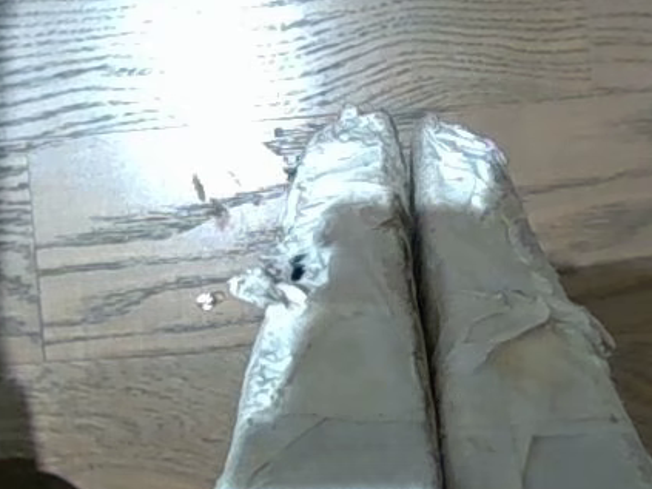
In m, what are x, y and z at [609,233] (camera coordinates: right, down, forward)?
(0.157, -0.006, 0.557)

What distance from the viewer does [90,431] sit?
0.58m

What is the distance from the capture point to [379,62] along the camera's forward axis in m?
0.56

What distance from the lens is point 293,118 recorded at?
22.24 inches

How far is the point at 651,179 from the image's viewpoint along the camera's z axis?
0.55 meters

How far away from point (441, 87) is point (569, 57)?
7.2 centimetres

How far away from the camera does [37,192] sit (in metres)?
0.57

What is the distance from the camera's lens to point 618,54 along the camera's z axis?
551 millimetres

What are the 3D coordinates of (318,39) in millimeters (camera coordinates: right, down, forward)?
(-4, -116, 562)

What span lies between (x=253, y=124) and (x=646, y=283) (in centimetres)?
23.7

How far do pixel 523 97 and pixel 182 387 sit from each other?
0.830 feet

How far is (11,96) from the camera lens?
0.57 metres

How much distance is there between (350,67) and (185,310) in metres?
0.17

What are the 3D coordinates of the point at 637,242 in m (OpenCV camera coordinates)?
(0.173, -0.001, 0.556)

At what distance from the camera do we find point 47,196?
1.885 feet

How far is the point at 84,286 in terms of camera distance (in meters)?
0.58
